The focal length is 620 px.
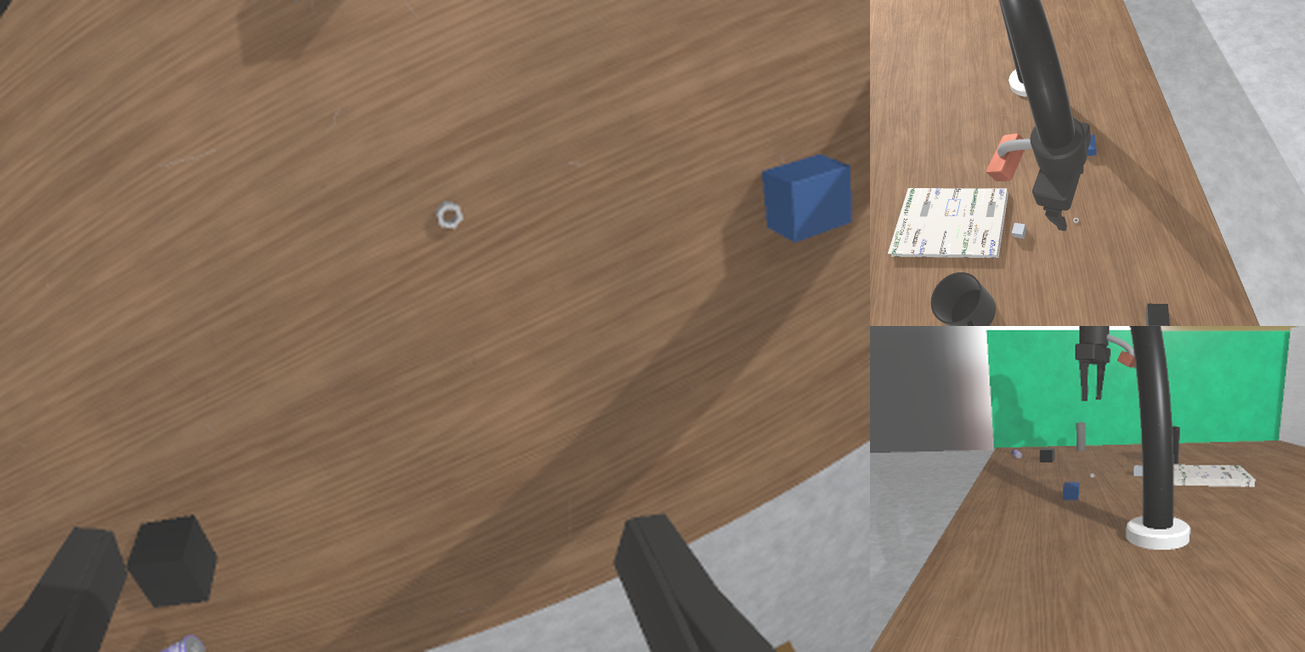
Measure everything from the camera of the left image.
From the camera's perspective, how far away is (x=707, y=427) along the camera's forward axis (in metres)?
0.326

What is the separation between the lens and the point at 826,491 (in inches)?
54.17

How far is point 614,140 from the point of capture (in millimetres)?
251

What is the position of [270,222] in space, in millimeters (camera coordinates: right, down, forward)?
(-67, -43, 246)

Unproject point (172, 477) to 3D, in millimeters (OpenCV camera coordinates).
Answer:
(-134, 78, 293)

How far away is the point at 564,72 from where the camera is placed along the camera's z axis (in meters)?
0.236

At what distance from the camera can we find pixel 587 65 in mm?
235

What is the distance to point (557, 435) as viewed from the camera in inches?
12.30

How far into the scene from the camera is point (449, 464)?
311 millimetres

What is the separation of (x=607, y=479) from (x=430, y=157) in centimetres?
20.0

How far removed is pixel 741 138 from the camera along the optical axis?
10.11 inches

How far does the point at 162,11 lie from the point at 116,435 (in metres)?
0.202

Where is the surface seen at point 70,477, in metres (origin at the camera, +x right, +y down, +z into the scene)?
(-0.195, 0.081, 0.286)

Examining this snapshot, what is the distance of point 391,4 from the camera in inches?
8.48

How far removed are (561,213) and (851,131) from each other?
0.170 m
